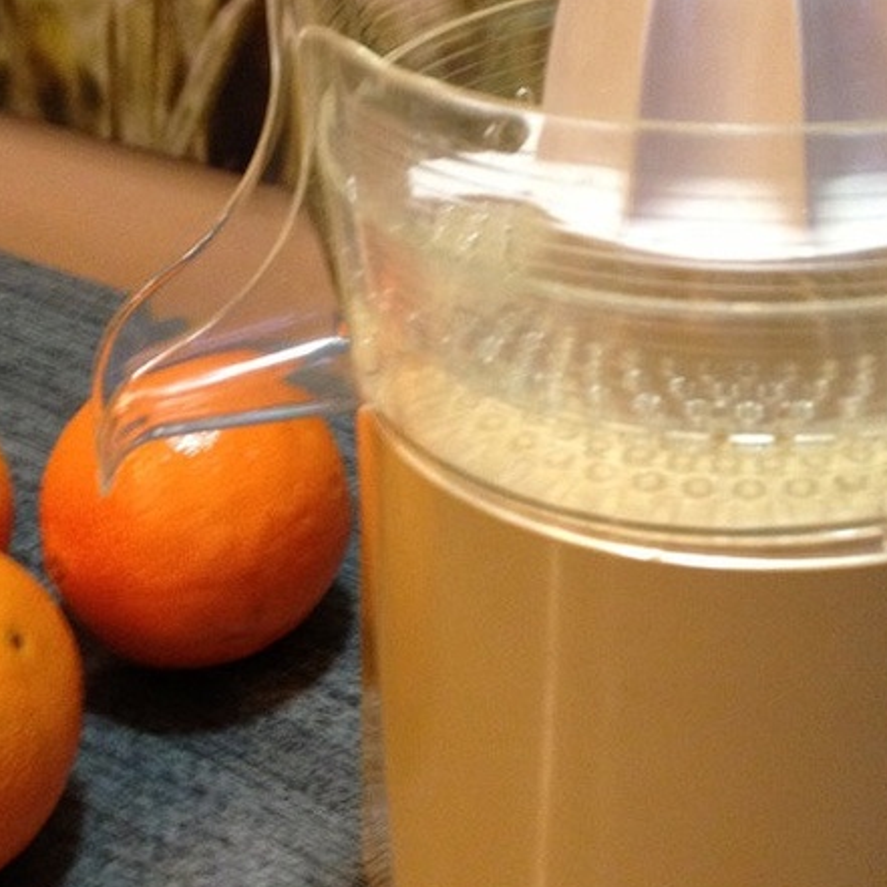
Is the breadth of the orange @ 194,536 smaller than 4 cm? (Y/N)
N.
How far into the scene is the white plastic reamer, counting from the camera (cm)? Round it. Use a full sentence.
The depth of the white plastic reamer is 51 cm.
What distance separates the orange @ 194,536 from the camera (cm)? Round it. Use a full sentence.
The camera sees the orange @ 194,536 at a depth of 62 cm.
